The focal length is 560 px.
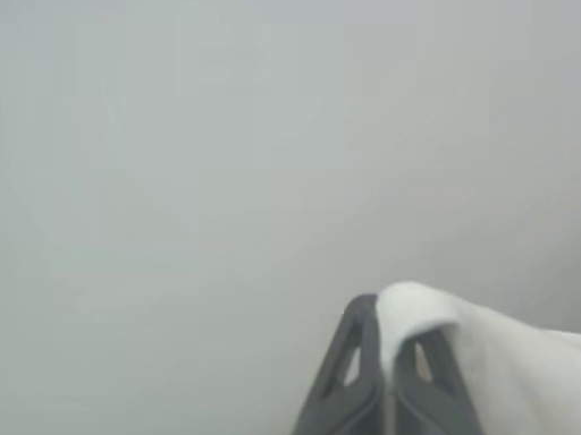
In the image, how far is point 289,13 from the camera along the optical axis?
0.500 meters

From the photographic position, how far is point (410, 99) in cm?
51.8

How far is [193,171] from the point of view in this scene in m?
0.537

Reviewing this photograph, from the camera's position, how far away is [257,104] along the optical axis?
521 millimetres

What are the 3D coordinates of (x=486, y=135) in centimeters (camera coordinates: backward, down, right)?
(-52.5, -8.3, 19.1)

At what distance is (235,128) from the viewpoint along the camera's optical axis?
1.728ft

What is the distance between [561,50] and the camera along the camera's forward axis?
50.2cm

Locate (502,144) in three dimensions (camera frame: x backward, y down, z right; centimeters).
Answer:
(-52.8, -7.5, 20.9)

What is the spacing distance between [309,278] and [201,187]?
0.134 metres

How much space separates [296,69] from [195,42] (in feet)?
0.282

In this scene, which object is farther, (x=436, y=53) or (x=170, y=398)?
(x=170, y=398)

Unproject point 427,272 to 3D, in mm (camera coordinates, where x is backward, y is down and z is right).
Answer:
(-564, 57, 143)

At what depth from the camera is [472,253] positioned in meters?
0.561

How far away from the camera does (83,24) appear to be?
0.505 metres

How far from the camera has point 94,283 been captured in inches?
22.07

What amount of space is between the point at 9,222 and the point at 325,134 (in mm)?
281

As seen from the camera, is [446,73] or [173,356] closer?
[446,73]

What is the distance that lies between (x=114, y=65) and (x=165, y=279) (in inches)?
7.70

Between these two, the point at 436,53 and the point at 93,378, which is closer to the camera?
the point at 436,53

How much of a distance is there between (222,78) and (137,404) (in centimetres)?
33.1

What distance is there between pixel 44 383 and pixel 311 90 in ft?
1.210
